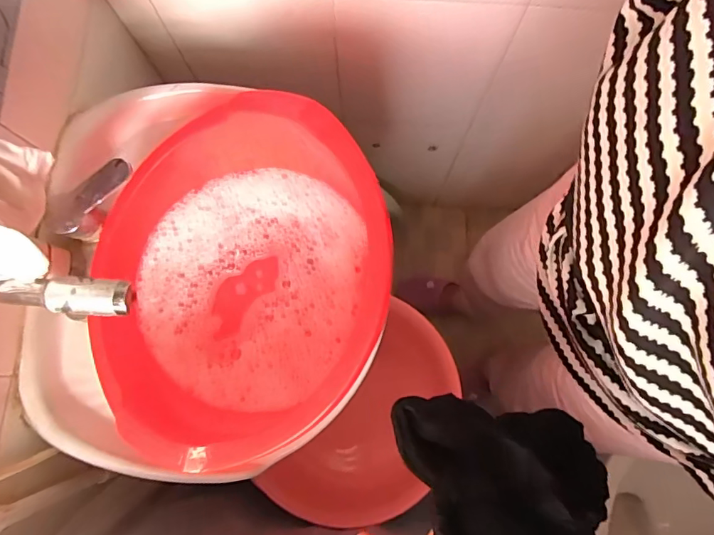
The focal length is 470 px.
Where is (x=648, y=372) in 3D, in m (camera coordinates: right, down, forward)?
(0.154, 0.055, 0.249)

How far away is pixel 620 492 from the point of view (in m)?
1.043

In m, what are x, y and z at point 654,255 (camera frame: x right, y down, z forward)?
(0.126, -0.005, 0.200)

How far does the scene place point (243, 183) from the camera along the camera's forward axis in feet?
1.922

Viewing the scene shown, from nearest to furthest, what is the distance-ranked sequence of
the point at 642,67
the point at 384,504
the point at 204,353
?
the point at 642,67 < the point at 204,353 < the point at 384,504

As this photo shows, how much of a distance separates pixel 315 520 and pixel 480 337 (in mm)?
740

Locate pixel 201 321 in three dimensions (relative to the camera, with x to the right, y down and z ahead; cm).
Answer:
(-18.3, 6.4, 55.7)

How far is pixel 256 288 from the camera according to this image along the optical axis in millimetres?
566

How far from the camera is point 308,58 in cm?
78.3

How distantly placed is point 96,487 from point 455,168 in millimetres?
933

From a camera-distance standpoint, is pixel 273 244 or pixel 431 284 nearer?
pixel 273 244

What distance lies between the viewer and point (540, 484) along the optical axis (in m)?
0.259

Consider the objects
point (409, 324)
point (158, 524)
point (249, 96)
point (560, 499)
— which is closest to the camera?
point (560, 499)

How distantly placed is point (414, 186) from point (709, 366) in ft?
3.523

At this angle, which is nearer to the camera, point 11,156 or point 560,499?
point 560,499

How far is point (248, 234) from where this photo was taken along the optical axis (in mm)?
575

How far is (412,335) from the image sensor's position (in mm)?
856

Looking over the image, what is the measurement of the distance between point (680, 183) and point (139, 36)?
789 mm

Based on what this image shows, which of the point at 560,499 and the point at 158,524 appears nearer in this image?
the point at 560,499

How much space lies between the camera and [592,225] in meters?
0.258

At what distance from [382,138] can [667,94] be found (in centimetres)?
85.3

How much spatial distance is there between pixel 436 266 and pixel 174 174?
3.015ft

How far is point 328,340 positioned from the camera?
54.9 cm
